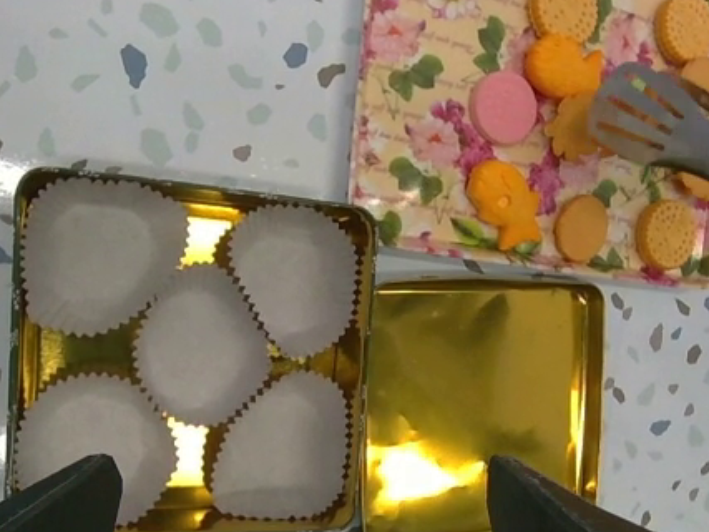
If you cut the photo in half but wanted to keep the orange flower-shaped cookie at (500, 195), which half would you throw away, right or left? left
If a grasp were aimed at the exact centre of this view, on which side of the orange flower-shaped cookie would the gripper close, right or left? left
